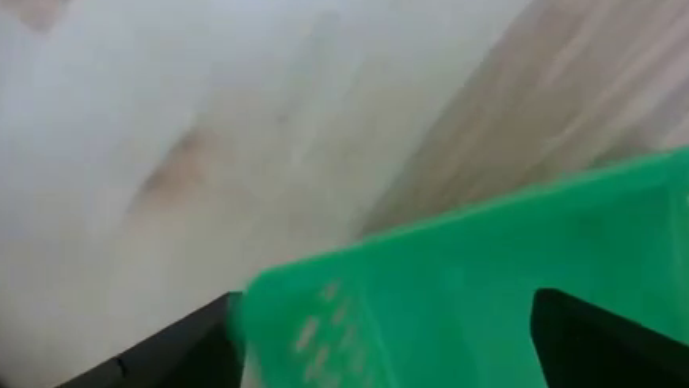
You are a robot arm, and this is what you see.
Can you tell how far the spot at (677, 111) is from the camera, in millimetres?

Around 139 mm

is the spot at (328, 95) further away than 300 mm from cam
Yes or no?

No

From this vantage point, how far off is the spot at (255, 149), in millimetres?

Around 147 mm

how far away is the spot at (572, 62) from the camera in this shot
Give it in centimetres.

Around 14 cm

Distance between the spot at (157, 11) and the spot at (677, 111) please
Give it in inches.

Around 6 in

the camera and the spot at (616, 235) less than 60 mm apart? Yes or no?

No

